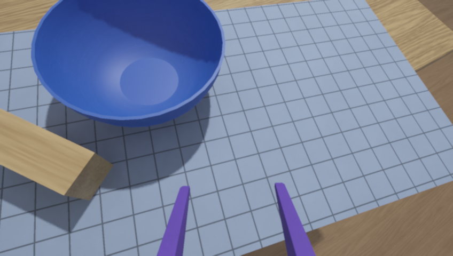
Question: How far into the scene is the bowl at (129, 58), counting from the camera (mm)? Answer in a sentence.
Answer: The distance from the camera to the bowl at (129, 58) is 309 millimeters.

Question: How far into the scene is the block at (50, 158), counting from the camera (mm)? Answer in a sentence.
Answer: The distance from the camera to the block at (50, 158) is 204 millimeters.

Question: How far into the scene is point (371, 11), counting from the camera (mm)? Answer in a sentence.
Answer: The distance from the camera to point (371, 11) is 420 millimeters.

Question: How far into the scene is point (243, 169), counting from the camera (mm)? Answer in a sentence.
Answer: The distance from the camera to point (243, 169) is 273 millimeters.

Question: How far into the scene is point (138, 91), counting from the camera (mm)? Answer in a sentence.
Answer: The distance from the camera to point (138, 91) is 293 millimeters.

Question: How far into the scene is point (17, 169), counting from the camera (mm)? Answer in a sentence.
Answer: The distance from the camera to point (17, 169) is 198 millimeters.

